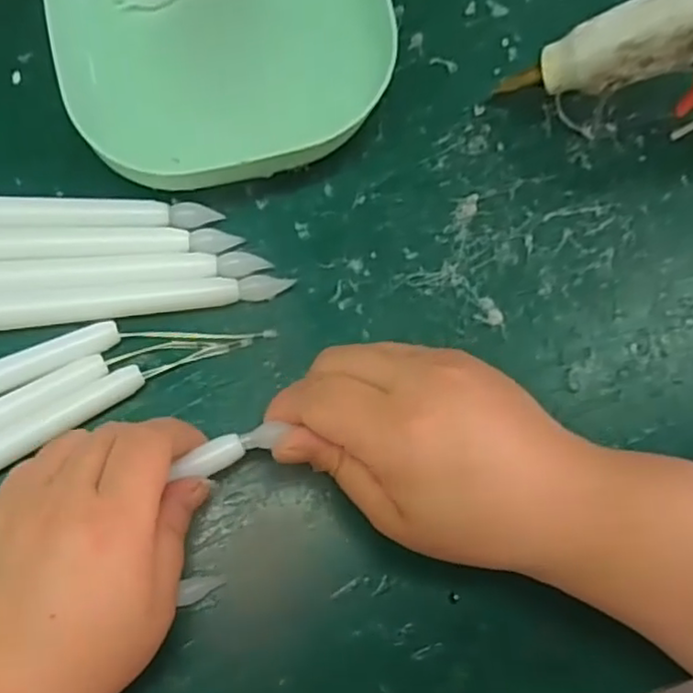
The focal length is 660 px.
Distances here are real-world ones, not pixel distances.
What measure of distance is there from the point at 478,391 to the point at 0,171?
0.790 ft

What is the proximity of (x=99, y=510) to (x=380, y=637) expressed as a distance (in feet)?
0.441

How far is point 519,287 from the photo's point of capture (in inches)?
12.89

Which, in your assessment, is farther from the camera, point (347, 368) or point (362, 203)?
point (362, 203)

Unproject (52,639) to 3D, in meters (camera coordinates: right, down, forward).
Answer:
(-0.092, 0.092, 0.181)

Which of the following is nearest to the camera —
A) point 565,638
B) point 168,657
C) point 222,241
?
point 168,657

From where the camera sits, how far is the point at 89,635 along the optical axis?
187 millimetres

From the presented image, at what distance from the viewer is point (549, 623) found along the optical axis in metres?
0.274

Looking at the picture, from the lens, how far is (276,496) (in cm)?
27.8

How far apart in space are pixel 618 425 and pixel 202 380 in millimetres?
181

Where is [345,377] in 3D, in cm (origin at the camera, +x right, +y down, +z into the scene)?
(-0.2, 1.3, 24.7)

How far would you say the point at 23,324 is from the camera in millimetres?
282

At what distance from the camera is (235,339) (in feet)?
0.975

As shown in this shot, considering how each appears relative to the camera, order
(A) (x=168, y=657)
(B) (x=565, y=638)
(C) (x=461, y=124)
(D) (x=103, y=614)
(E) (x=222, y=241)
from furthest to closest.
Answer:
(C) (x=461, y=124) > (E) (x=222, y=241) > (B) (x=565, y=638) > (A) (x=168, y=657) > (D) (x=103, y=614)

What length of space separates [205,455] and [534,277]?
0.557ft

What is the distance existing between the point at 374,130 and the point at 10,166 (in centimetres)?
17.2

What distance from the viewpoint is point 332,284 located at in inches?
12.38

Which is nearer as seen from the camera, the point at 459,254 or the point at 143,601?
the point at 143,601

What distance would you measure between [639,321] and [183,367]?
0.200 metres

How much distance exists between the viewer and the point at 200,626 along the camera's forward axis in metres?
0.253

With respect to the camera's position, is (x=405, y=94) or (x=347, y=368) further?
(x=405, y=94)

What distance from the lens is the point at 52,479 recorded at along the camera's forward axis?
0.217 metres

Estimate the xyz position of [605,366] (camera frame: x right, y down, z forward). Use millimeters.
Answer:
(108, 14, 322)
